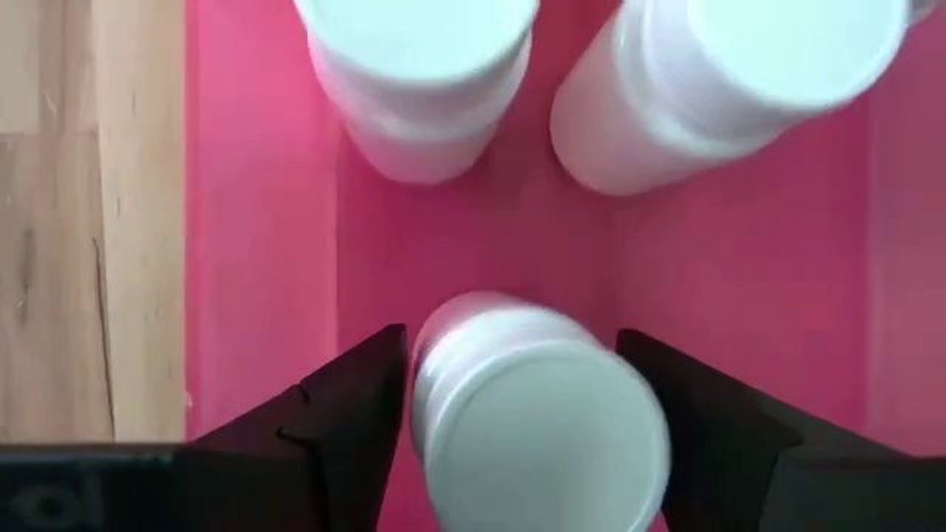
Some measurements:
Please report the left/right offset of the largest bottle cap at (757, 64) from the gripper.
My estimate is 31mm right.
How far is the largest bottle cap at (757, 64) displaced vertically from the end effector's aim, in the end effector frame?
The largest bottle cap at (757, 64) is 60mm up.
